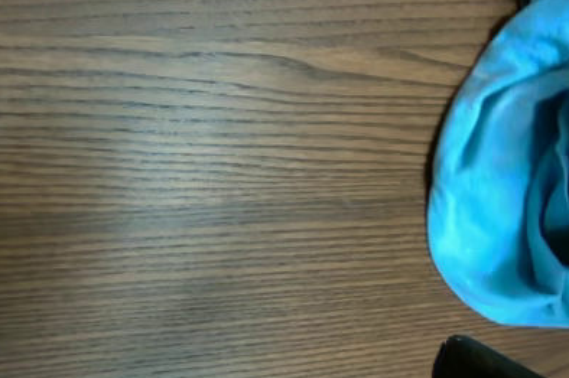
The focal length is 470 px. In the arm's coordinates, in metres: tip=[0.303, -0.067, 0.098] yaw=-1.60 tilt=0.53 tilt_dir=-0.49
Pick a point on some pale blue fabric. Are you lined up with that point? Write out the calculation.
Pale blue fabric: pixel (556, 146)
Going straight down, the gripper lands at: (149, 267)
Error right in the picture ≈ 0.212 m
Error up in the picture ≈ 0.058 m
Picture right, in the arm's axes = (cos(yaw), sin(yaw)) = (cos(-1.60), sin(-1.60)) = (-0.029, -1.000)
Picture up, in the arm's axes = (-sin(yaw), cos(yaw)) = (1.000, -0.029)
Move = error right · picture right + error up · picture up = 0.212 · (-0.029, -1.000) + 0.058 · (1.000, -0.029) = (0.052, -0.214) m
New position = tip + move = (0.303, -0.067) + (0.052, -0.214) = (0.355, -0.281) m
Distance to move = √(0.052² + (-0.214)²) = 0.220 m
Lined up (within 0.02 m)? 0.220 ≥ 0.02, so no
